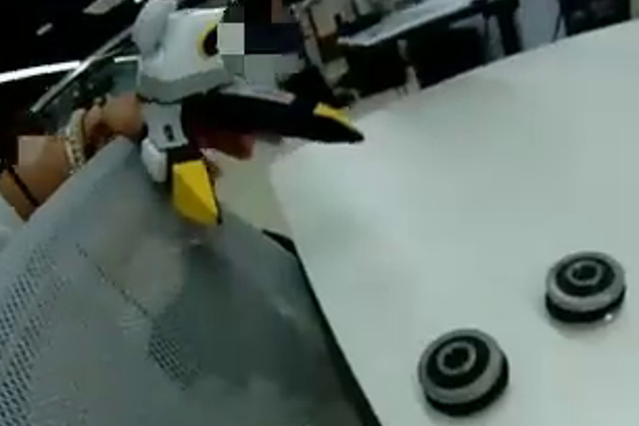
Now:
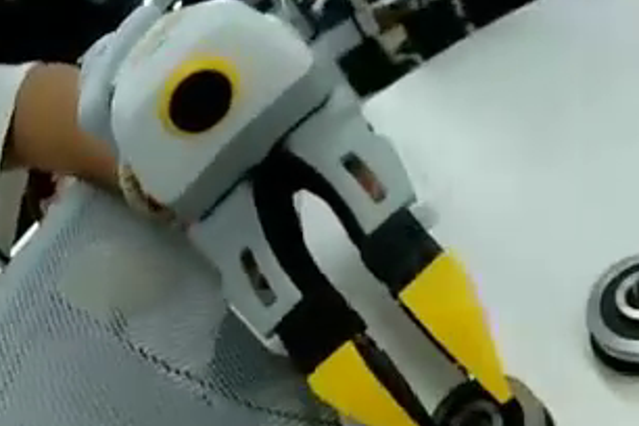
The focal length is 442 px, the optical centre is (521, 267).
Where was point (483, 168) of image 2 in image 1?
[457, 195]
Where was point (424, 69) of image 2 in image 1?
[393, 110]
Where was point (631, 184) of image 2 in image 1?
[571, 214]
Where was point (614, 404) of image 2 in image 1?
[559, 341]
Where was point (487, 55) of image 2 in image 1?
[452, 106]
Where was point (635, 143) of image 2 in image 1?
[575, 187]
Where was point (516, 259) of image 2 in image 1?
[489, 258]
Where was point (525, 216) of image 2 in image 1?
[493, 230]
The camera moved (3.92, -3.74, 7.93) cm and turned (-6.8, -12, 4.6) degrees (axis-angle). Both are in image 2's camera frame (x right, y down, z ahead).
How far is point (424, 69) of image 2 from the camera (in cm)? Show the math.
Match in image 1: (393, 110)
Lens distortion: too large to triangulate
Estimated depth ~ 50.6 cm
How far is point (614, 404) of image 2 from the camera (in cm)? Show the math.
Match in image 1: (559, 341)
Lens distortion: small
With the camera's turn undone = (559, 341) rotated by (6.8, 12, -4.6) degrees = (658, 283)
Parallax in y = 283 - 404 = -121 px
Pixels from centre = 283 - 267 = 16 px
Depth = (focal length * move down - pixels from centre * move ahead) / parallax = (442 * (-3.74) - 16 * 7.93) / (-121) = (-1653.08 - 126.88) / (-121) = -1779.96 / (-121) = 14.7 cm
